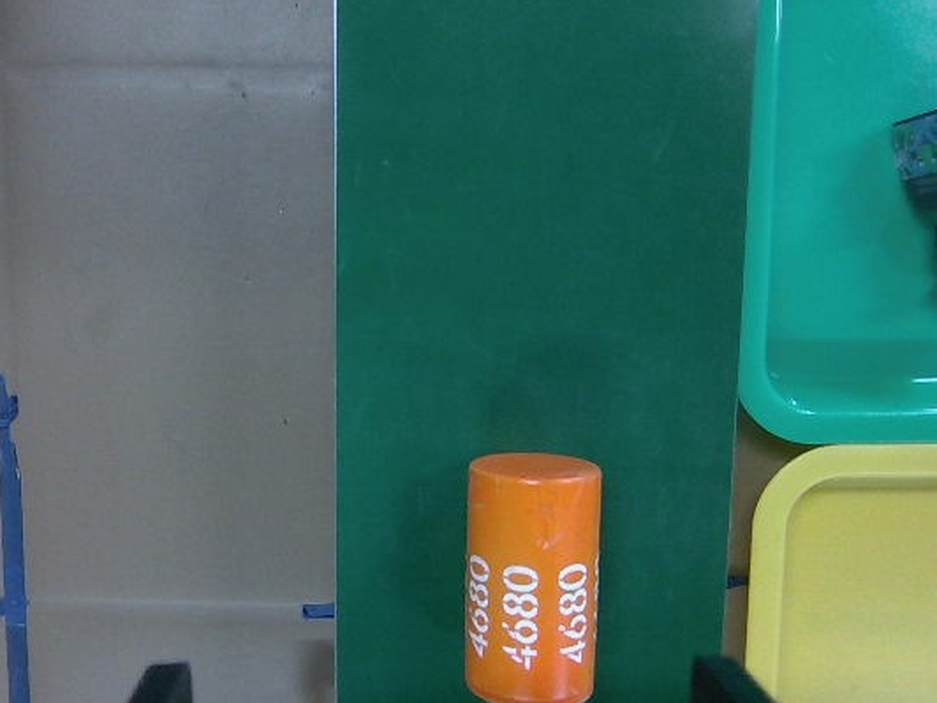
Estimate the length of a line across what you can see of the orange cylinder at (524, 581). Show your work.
Actual span ~ 4.5 cm
Edge pixels: (465, 580), (597, 584)
Apparent span = sqrt((597 - 465)**2 + (584 - 580)**2) = 132 px
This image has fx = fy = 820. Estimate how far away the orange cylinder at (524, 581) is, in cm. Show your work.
Distance from the camera = focal length * actual span / apparent span = 820 * 4.5 / 132 = 28.0 cm
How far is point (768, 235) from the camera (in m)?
0.34
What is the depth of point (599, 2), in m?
0.28
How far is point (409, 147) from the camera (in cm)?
29.1
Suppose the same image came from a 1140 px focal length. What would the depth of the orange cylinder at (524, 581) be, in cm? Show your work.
Distance from the camera = focal length * actual span / apparent span = 1140 * 4.5 / 132 = 38.9 cm
